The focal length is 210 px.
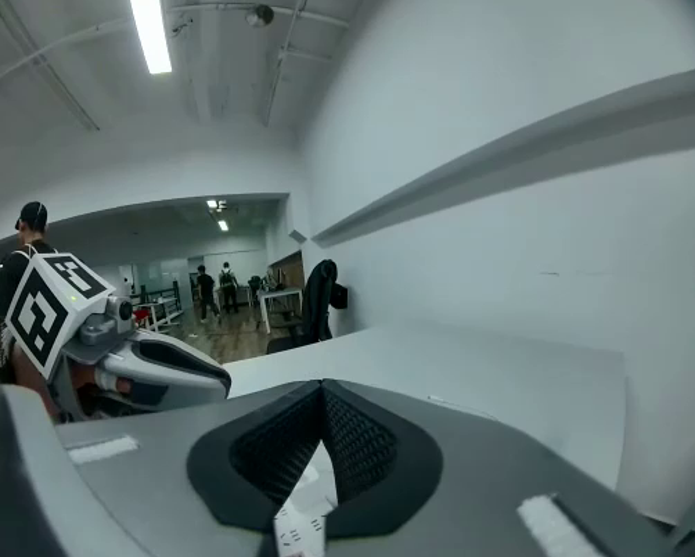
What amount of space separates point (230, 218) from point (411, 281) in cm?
551.2

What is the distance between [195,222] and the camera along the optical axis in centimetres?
482.4

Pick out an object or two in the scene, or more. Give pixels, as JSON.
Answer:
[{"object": "strip", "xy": [301, 531]}]

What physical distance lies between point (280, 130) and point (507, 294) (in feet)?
11.061

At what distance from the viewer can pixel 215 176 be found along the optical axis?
226.8cm

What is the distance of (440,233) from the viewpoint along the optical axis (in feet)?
3.640

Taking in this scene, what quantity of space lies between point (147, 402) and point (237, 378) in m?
0.631

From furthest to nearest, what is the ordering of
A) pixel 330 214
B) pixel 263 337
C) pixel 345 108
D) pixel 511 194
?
pixel 263 337 > pixel 330 214 > pixel 345 108 > pixel 511 194

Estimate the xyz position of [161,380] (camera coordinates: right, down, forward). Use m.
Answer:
(-0.134, 0.075, 0.109)

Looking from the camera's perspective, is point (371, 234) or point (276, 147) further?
point (276, 147)

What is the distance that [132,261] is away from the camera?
4001 mm

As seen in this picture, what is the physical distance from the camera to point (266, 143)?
256.0 cm

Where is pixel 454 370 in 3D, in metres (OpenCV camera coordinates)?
(0.325, 0.273, 0.568)

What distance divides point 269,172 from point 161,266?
14.855 ft

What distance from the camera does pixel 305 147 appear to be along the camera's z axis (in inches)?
99.84

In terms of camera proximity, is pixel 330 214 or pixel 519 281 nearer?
pixel 519 281

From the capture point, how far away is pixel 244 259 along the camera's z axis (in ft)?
17.589

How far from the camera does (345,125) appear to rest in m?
1.555
